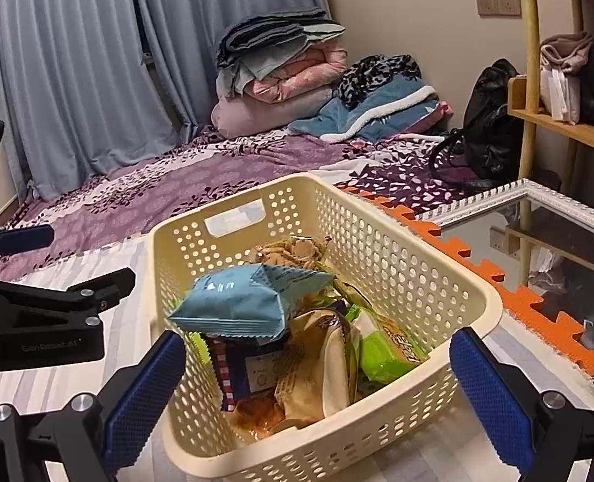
Any idea how far the spot at pixel (406, 443) is from the spot at pixel (400, 143)?
[A] 39.2 inches
[B] 85.4 inches
[C] 186.3 inches
[D] 406.4 inches
A
If you measured straight from the spot at pixel (328, 404) to the spot at pixel (342, 13) with a ruler, what would you get?
[A] 71.8 inches
[B] 100.6 inches
A
distance from camera to the spot at pixel (571, 119)?
[A] 27.2 inches
[B] 16.0 inches
B
What's the 3D distance the spot at pixel (144, 411) to the spot at pixel (139, 296)?
[A] 15.2 inches
[B] 31.7 inches
A
hey which is further back, the spot at pixel (400, 143) or the spot at pixel (139, 296)
[A] the spot at pixel (139, 296)
[B] the spot at pixel (400, 143)
B
Compute the depth of the spot at pixel (328, 404) in camera coordinates.
[A] 6.4 inches
[B] 13.0 inches
[C] 3.2 inches
A
If I'm looking through this camera, how far away is the spot at pixel (144, 411)?
[A] 1.2 inches
[B] 4.9 inches
[C] 1.9 inches
[D] 3.1 inches
D
what depth is the spot at pixel (406, 443) at
[A] 22.5 inches
[B] 13.0 inches
[C] 7.5 inches
C
